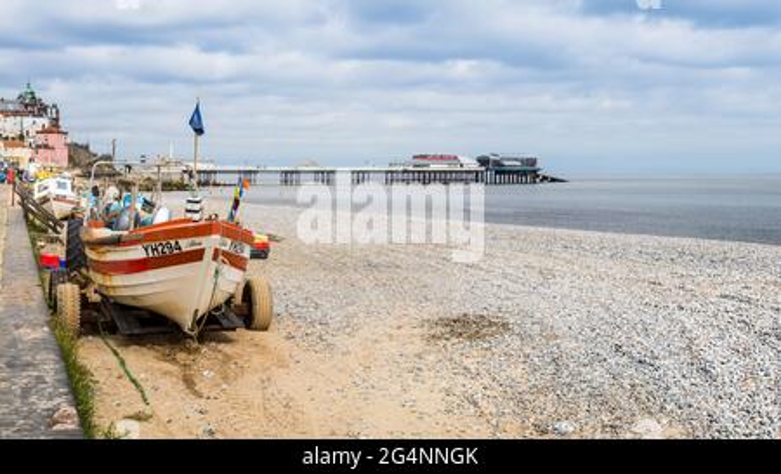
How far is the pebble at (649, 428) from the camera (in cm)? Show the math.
Endpoints: (631, 428), (664, 428)
True size ≈ 37.0 cm
Size in pixels = 664 - 631 = 33 px
Focal length ≈ 750 px
Depth = focal length * true size / size in pixels = 750 * 37.0 / 33 = 840.9 cm
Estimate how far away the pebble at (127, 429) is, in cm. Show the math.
Endpoints: (112, 429), (140, 429)
True size ≈ 29.6 cm
Size in pixels = 140 - 112 = 28 px
Depth = focal length * true size / size in pixels = 750 * 29.6 / 28 = 792.9 cm
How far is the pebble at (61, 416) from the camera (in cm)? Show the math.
Endpoints: (49, 419), (78, 419)
True size ≈ 25.1 cm
Size in pixels = 78 - 49 = 29 px
Depth = focal length * true size / size in pixels = 750 * 25.1 / 29 = 649.1 cm
